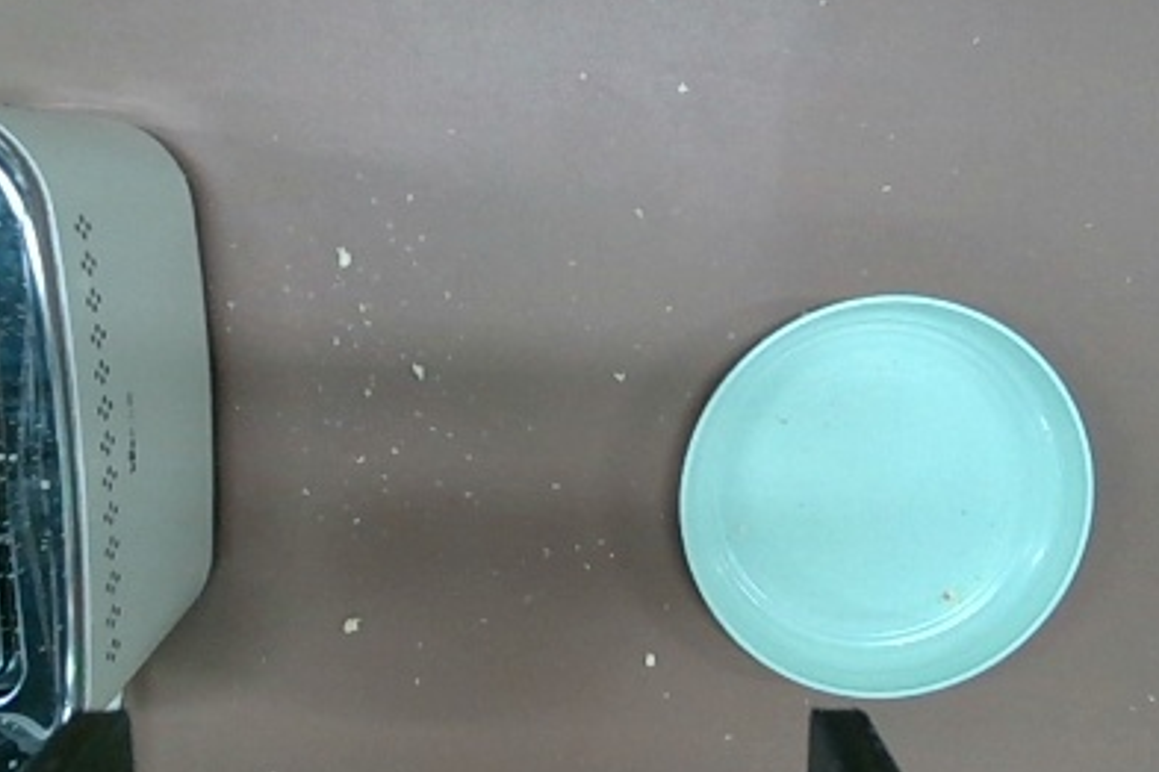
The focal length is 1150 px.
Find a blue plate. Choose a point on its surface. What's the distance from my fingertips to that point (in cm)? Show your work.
Where the fingertips would meet: at (474, 732), depth ~ 16.4 cm
Blue plate: at (886, 478), depth ~ 56.1 cm
Ahead = object depth - fingertip depth = 56.1 - 16.4 = 39.7 cm
Right of the fingertips ~ 17.8 cm
Down from the fingertips ~ 2.5 cm
Total distance = sqrt(ahead**2 + right**2 + down**2) = sqrt(39.7**2 + 17.8**2 + 2.5**2) = 43.6 cm
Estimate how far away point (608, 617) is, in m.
0.575
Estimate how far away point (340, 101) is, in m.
0.545
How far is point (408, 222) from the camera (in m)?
0.551
